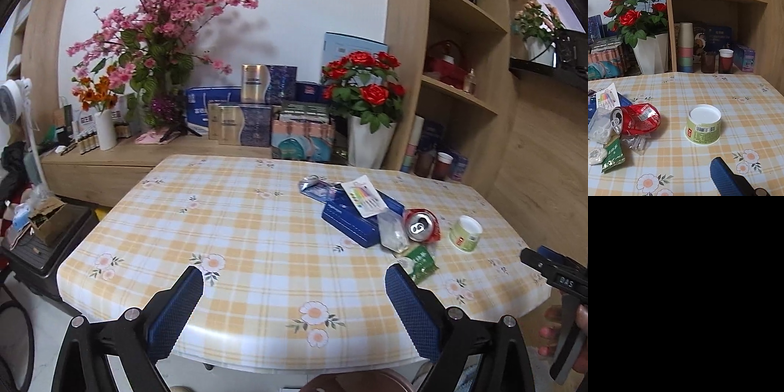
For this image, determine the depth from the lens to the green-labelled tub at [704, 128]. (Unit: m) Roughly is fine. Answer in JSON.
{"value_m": 0.31}
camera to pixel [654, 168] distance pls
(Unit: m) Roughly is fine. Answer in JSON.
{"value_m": 0.27}
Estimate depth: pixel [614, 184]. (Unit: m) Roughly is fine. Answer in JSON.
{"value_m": 0.23}
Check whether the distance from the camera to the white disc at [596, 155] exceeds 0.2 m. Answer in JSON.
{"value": true}
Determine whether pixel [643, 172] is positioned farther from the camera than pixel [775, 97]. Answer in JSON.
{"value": false}
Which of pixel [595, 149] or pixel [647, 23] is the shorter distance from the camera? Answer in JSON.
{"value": "pixel [595, 149]"}
